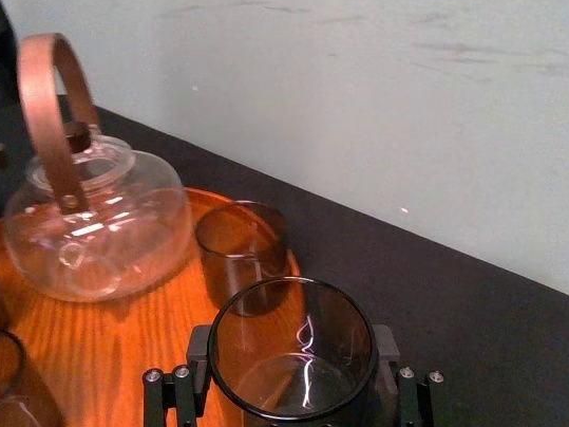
Camera-wise, point (56, 248) or point (457, 184), which is closer? -> Point (56, 248)
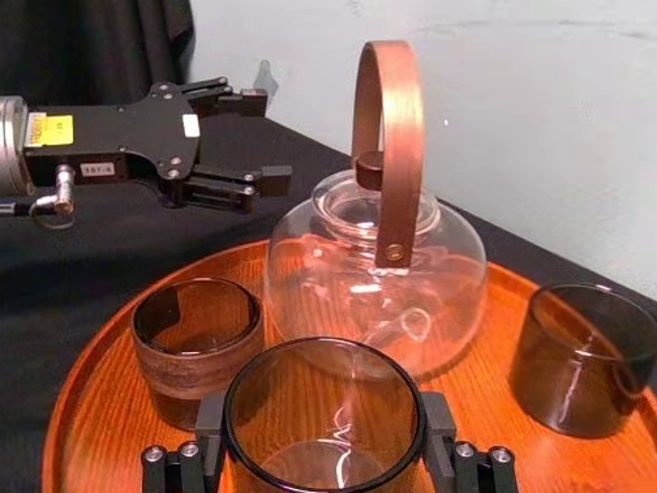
Camera-wise, point (77, 218) or point (314, 67), which is closer? -> Point (77, 218)
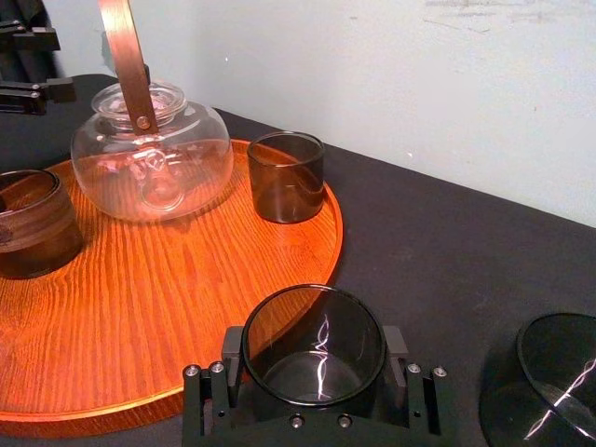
Camera-wise, point (148, 44) or point (476, 30), which is closer? -> Point (476, 30)
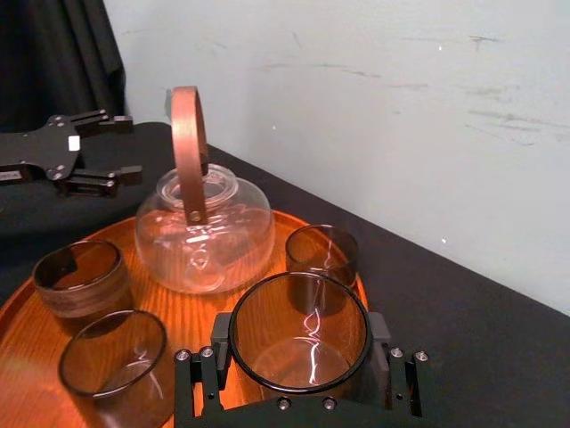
Camera-wise, point (512, 404) or point (309, 283), which is closer? -> Point (309, 283)
